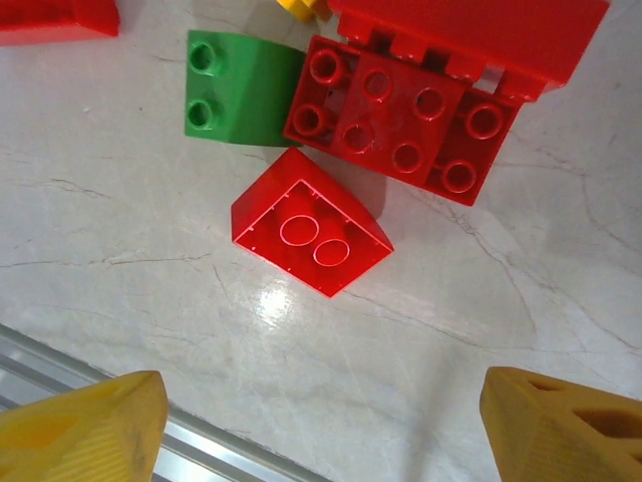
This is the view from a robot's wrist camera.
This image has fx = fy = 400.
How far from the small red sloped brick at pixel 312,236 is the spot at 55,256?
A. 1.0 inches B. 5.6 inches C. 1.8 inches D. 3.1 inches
B
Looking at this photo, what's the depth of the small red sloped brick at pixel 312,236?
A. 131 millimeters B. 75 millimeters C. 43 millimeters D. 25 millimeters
A
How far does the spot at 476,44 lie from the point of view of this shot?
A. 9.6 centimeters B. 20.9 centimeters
A
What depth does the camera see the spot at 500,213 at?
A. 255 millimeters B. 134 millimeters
B
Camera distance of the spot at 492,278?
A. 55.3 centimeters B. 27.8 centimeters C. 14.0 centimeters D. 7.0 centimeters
C
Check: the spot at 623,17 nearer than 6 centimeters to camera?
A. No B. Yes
A
